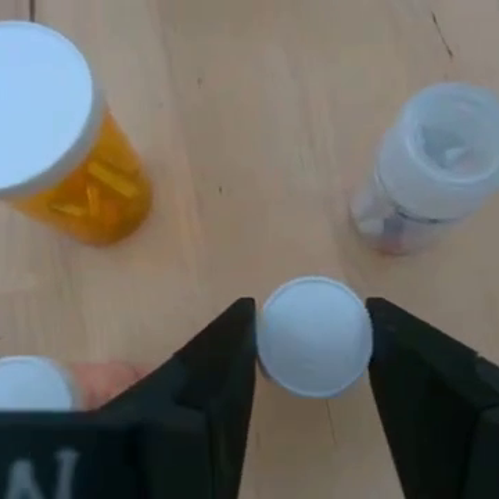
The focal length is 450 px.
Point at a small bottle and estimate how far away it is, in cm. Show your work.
Pixel: (448, 147)
Edges: (395, 124), (469, 213)
Apparent size = √((469 − 395)² + (213 − 124)²) = 116 px
Real size ≈ 2.9 cm
Depth = focal length × real size / apparent size = 450 × 2.9 / 116 = 11.2 cm
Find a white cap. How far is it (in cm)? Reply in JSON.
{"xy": [2, 106], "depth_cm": 10.4}
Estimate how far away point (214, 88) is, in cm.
18.0
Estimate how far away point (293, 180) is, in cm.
17.1
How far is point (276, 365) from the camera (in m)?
0.096
